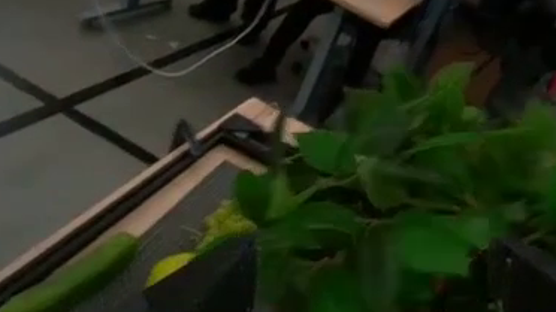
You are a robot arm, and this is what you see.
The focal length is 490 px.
[request] What is the direct line distance between pixel <100, 120> and pixel <17, 48>?
a: 2.0 feet
b: 0.4 feet
c: 0.9 feet
[reply] a
[request] I need to know if pixel <21, 157> is closer than 10 feet to the camera.
a: Yes
b: No
[reply] a
[request] What distance separates pixel <123, 48> from the camera?
a: 9.1 feet
b: 5.4 feet
c: 3.2 feet
[reply] a
[request] Can you measure pixel <209, 200> to pixel <21, 157>?
a: 1.7 feet
b: 2.9 feet
c: 1.0 feet
d: 4.9 feet
[reply] d
[request] Camera distance of pixel <209, 200>?
a: 2.4 feet
b: 1.6 feet
[reply] a
